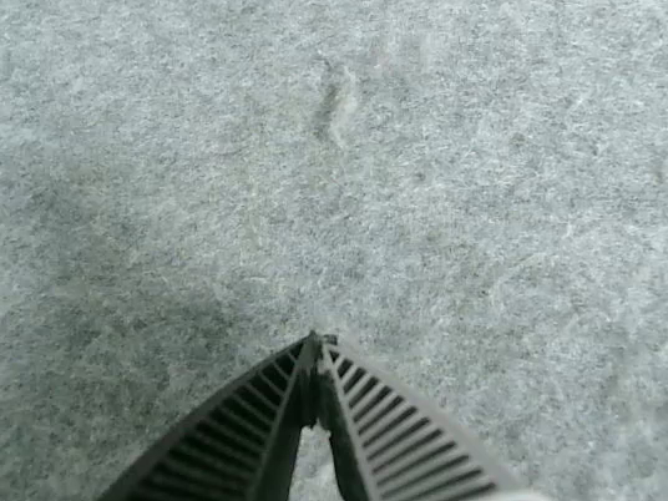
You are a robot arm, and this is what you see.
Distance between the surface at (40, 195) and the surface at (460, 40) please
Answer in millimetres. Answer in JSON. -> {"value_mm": 183}
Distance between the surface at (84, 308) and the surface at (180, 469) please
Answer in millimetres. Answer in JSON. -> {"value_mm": 125}
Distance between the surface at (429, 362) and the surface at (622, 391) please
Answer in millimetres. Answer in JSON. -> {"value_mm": 60}
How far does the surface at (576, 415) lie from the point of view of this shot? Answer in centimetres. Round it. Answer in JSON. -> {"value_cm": 17}
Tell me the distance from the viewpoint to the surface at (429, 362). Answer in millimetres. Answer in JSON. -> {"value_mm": 180}
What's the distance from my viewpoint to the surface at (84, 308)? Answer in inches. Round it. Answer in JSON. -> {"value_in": 8}
